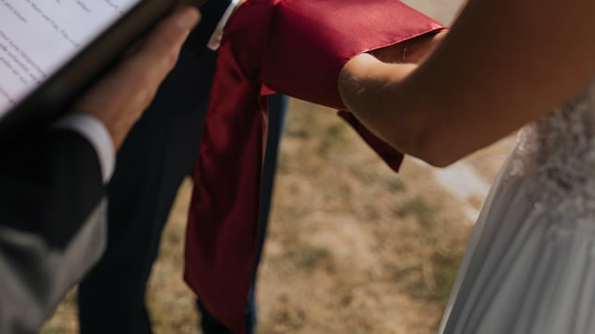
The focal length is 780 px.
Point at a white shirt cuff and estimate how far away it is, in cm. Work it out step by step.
Location: (93, 138)
Edge pixels: (71, 113), (115, 167)
Span in pixels = √((115 − 71)² + (167 − 113)²) = 70 px
True span ≈ 4.7 cm
Depth = focal length × true span / span in pixels = 780 × 4.7 / 70 = 52.4 cm
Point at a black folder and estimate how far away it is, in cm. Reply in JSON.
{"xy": [159, 4], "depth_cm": 54.1}
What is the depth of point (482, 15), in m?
0.523
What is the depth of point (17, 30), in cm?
60.5
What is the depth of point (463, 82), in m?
0.543
